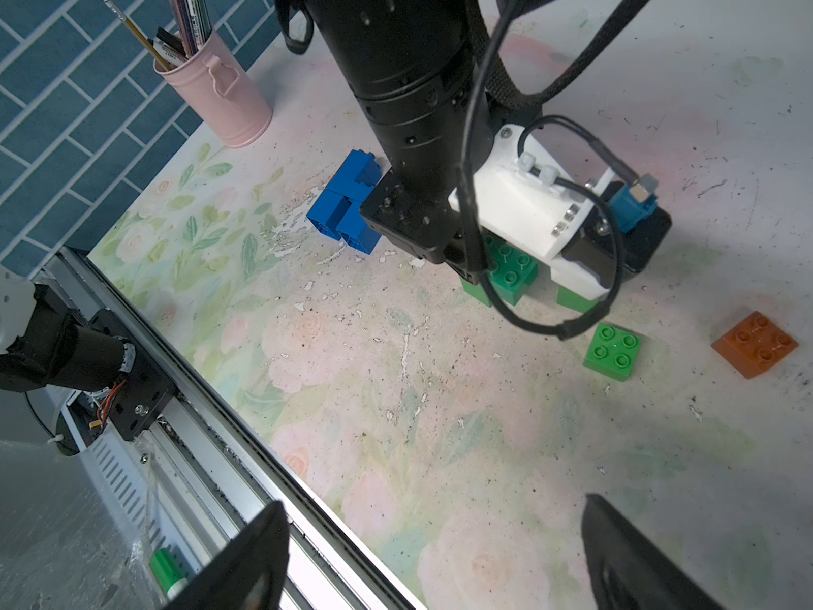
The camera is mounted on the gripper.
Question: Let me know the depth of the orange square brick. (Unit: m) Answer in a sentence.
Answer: The camera depth at the orange square brick is 0.237 m.

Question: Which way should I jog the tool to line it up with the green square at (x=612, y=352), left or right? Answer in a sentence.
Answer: Compared with the jaws, the green square at (x=612, y=352) is off to the right.

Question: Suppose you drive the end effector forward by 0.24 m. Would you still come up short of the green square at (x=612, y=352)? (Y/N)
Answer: N

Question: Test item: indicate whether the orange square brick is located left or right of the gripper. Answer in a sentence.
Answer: For alignment with the orange square brick, the direction of travel is right.

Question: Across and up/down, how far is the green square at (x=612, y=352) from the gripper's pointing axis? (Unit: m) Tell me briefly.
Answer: The gripper should go 0.141 m right and 0.054 m down.

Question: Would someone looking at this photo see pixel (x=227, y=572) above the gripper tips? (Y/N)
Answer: N.

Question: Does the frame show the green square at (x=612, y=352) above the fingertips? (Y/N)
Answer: Y.

